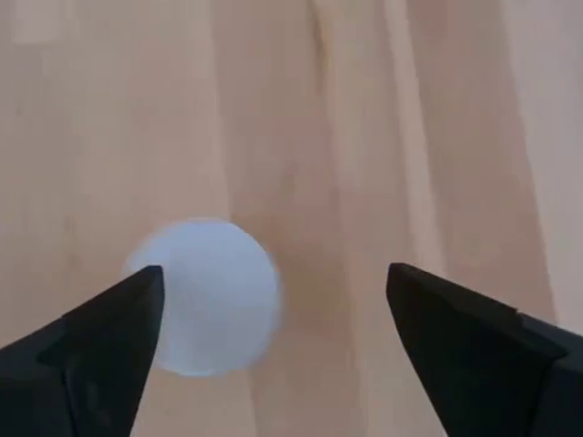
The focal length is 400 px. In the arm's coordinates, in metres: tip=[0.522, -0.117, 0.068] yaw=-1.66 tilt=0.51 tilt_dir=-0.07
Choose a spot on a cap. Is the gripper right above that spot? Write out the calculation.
Cap: at (204, 295)
Where the gripper would land: (282, 284)
Gap right in the image ≈ -0.023 m
Gap up in the image ≈ -0.004 m
Image right, in the arm's axes = (cos(yaw), sin(yaw)) = (cos(-1.66), sin(-1.66)) = (-0.089, -0.996)
Image up, in the arm's axes = (-sin(yaw), cos(yaw)) = (0.996, -0.089)
Move = gap right × image right + gap up × image up = -0.023 × (-0.089, -0.996) + (-0.004) × (0.996, -0.089) = (-0.002, 0.023) m
New position = tip + move = (0.522, -0.117) + (-0.002, 0.023) = (0.520, -0.094) m
Length of the move = √((-0.002)² + 0.023²) = 0.023 m
Lined up (within 0.02 m)? 0.023 ≥ 0.02, so no
